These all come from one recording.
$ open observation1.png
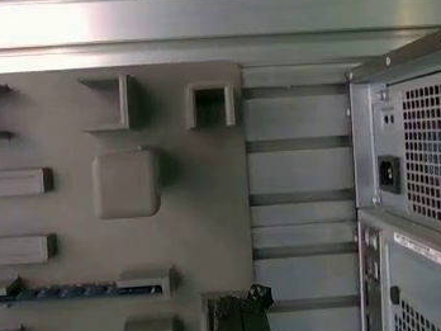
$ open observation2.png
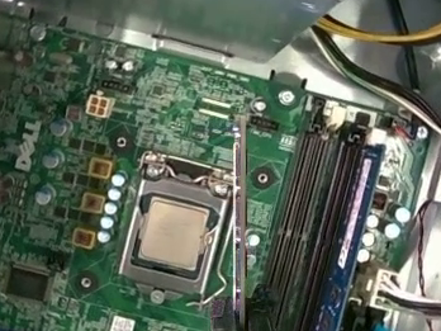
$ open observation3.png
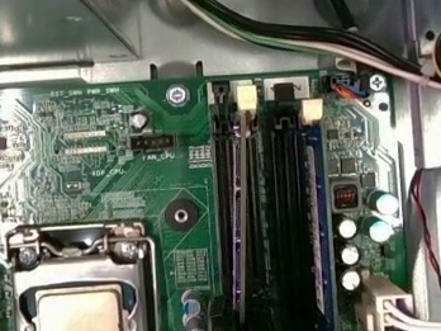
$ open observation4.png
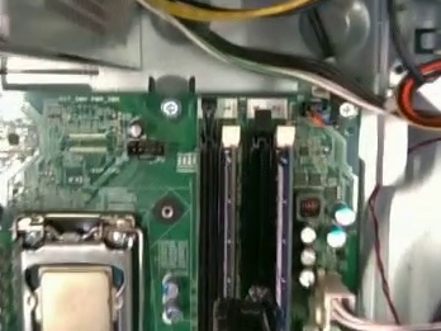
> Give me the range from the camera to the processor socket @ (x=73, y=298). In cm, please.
It's roughly 21.2 cm from the lens.
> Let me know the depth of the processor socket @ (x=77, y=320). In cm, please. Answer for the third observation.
It's roughly 18.0 cm from the lens.
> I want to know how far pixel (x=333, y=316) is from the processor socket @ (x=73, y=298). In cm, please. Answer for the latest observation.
It comes to 10.5 cm.
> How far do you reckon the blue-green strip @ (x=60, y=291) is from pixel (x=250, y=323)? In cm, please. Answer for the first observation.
They're about 24.5 cm apart.
